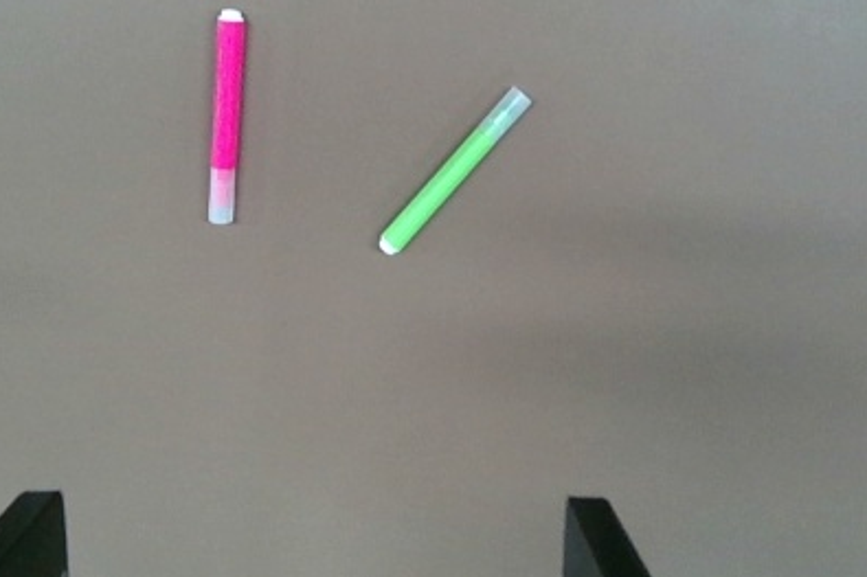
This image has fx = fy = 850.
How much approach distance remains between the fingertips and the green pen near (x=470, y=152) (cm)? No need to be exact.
37
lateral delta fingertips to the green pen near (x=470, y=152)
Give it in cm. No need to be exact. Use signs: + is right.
7
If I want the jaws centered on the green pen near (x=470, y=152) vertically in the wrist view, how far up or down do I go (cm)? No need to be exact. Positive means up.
5
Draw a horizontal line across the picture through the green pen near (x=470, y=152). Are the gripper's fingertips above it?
no
